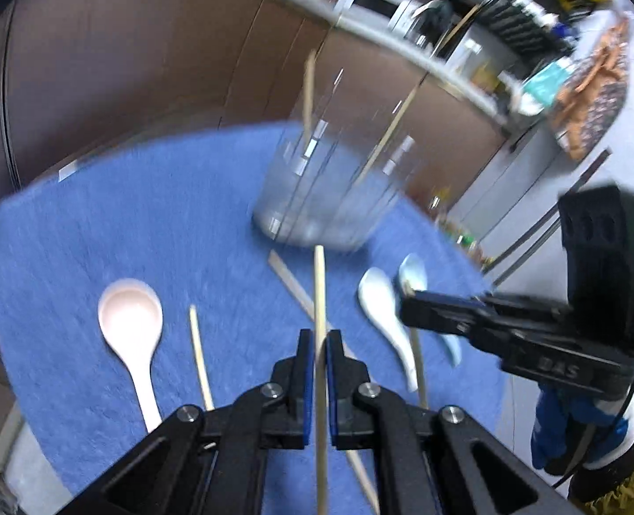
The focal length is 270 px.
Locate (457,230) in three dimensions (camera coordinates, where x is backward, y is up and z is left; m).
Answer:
(-0.994, 0.111, -0.569)

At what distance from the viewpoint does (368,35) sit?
32.74 inches

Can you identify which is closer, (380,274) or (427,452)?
(427,452)

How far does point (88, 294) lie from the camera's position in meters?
0.159

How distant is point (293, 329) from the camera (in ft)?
0.748

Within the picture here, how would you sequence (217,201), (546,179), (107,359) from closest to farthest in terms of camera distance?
(107,359)
(217,201)
(546,179)

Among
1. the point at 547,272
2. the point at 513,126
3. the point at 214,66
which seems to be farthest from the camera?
the point at 513,126

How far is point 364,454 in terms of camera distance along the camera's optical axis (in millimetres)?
174

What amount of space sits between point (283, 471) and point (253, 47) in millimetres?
827

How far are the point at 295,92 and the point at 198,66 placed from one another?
2.342 ft

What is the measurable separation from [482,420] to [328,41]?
131.5cm

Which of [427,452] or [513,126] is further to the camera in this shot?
[513,126]

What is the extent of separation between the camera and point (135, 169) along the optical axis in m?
0.264

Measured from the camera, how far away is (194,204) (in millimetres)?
271

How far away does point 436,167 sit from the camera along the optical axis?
3.621 ft

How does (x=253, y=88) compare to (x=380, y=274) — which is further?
(x=253, y=88)

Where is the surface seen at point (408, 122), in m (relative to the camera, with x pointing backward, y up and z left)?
(-1.025, 0.588, -0.395)

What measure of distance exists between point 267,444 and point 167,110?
23.48 inches

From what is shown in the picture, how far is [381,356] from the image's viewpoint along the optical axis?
0.805 feet

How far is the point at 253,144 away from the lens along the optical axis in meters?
0.402

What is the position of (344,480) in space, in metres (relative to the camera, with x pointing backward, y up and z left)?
(-0.153, -0.169, -0.020)

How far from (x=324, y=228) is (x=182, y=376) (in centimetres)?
19.6

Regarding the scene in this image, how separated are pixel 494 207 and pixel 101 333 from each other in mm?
1229
